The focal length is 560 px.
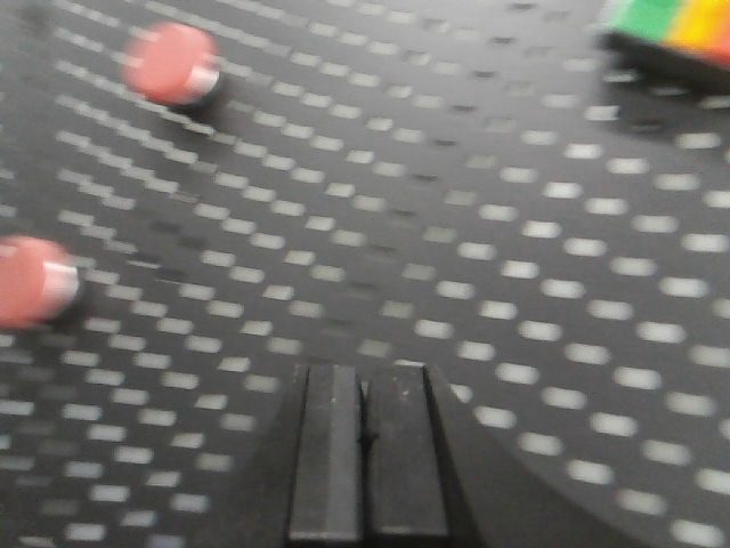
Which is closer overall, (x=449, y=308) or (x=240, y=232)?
(x=449, y=308)

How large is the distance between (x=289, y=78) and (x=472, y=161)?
0.305 feet

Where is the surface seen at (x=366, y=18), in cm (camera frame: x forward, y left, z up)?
(25.2, -0.1, 10.5)

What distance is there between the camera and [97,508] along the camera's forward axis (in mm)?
221

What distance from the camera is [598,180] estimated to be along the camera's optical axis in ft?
0.683

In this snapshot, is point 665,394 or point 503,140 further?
point 503,140

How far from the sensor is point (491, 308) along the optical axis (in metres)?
0.205

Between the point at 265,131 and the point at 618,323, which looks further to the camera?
the point at 265,131

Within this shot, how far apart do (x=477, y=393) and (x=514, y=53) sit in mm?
135

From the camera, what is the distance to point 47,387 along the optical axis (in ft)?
0.792

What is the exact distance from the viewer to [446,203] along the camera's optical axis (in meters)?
0.221

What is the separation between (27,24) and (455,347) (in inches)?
11.08

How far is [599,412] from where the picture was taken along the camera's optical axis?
7.35 inches

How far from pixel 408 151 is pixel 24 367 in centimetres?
18.9

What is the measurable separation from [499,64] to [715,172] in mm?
89

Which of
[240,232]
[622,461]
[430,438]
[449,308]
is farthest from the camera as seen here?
[240,232]

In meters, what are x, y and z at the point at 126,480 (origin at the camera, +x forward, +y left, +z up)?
(0.221, 0.092, -0.087)

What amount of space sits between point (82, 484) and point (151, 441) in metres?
0.032

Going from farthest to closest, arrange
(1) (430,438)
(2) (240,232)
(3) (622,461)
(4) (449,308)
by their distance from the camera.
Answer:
(2) (240,232) → (4) (449,308) → (3) (622,461) → (1) (430,438)

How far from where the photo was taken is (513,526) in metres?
0.064

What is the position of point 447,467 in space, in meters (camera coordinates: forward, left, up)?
(0.079, -0.012, -0.030)

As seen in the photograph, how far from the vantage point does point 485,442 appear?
8.4 centimetres

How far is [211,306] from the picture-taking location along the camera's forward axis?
23.6cm
